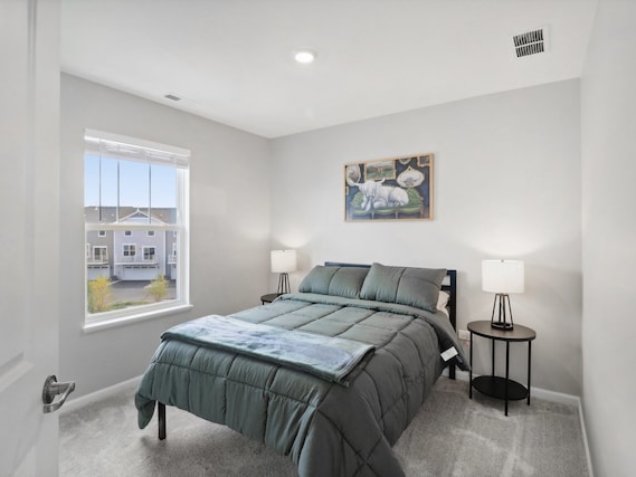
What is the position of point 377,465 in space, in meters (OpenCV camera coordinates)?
(0.27, 1.02, 1.55)

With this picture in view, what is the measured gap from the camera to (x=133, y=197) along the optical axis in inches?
127

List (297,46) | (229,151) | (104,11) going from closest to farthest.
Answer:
(104,11), (297,46), (229,151)

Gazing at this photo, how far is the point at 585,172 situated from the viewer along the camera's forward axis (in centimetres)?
247

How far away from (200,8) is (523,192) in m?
2.81

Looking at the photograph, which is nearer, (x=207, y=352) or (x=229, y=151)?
(x=207, y=352)

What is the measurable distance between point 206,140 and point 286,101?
107cm

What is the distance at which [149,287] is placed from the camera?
3.41 metres

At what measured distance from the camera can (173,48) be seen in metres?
2.34

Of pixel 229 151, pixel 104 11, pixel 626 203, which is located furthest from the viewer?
pixel 229 151

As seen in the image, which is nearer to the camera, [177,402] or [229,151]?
[177,402]

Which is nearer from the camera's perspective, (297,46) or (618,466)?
(618,466)

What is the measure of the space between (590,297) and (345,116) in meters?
2.72

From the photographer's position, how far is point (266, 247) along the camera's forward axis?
15.1 ft

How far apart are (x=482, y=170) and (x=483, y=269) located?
0.97 m

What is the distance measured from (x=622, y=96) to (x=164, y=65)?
8.93 feet

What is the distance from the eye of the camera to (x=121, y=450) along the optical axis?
2.18 meters

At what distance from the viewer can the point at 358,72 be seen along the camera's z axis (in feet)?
8.76

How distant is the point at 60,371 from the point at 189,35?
2615 millimetres

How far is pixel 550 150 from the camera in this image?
2.87 meters

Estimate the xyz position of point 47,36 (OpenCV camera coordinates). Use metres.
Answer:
(-0.61, -0.46, 0.79)

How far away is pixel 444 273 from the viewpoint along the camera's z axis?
3180mm

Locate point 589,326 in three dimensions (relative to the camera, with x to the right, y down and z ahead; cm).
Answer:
(174, 56, 219)
